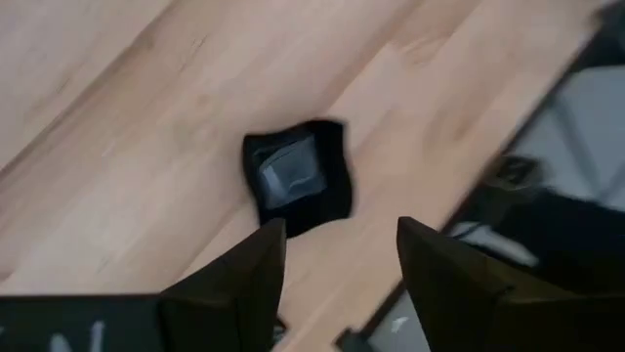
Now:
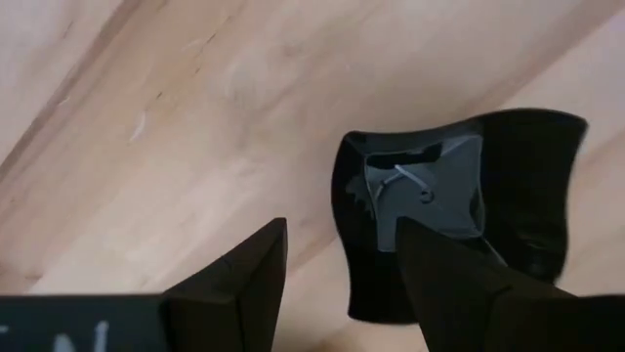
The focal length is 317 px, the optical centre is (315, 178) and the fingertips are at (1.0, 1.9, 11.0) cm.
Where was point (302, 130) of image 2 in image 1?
[215, 140]
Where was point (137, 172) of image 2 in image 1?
[106, 177]
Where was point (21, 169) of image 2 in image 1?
[14, 179]
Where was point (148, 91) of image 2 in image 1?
[117, 124]
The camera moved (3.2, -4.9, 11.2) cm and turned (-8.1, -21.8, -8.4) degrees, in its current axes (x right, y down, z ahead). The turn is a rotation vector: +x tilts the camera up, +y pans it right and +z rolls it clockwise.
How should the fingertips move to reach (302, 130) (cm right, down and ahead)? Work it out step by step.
Match in image 1: (215, 140)
Lens distortion: small
Corrected for the turn = (215, 140) rotated by (8.1, 21.8, 8.4) degrees = (347, 90)
Shift in x = 347 - 302 = 45 px
Pixels from centre = 347 - 315 = 32 px
Depth = (focal length · move right - pixels from centre · move ahead) / shift = (317 · 3.2 - 32 · 11.2) / 45 = (1014.4 - 358.4) / 45 = 656 / 45 = 14.6 cm
Right of the camera = (x - centre x) · depth / focal length = (302 - 315) · 14.6 / 317 = -0.6 cm
Down from the camera = (y - centre y) · depth / focal length = (130 - 178) · 14.6 / 317 = -2.2 cm
From the fingertips = (right, down, depth) - fingertips = (-0.6, -2.2, 14.6) - (1.0, 1.9, 11.0) = (-1.6, -4.1, 3.6) cm
Would the fingertips close on that exact spot? no
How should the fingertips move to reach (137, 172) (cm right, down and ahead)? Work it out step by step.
Match in image 1: (106, 177)
Lens distortion: small
Corrected for the turn = (106, 177) rotated by (8.1, 21.8, 8.4) degrees = (253, 117)
Shift in x = 253 - 137 = 116 px
Pixels from centre = 253 - 315 = -62 px
Depth = (focal length · move right - pixels from centre · move ahead) / shift = (317 · 3.2 - (-62) · 11.2) / 116 = (1014.4 - (-694.4)) / 116 = 1708.8 / 116 = 14.7 cm
Right of the camera = (x - centre x) · depth / focal length = (137 - 315) · 14.7 / 317 = -8.3 cm
Down from the camera = (y - centre y) · depth / focal length = (172 - 178) · 14.7 / 317 = -0.3 cm
From the fingertips = (right, down, depth) - fingertips = (-8.3, -0.3, 14.7) - (1.0, 1.9, 11.0) = (-9.3, -2.2, 3.7) cm
Would the fingertips close on that exact spot? no
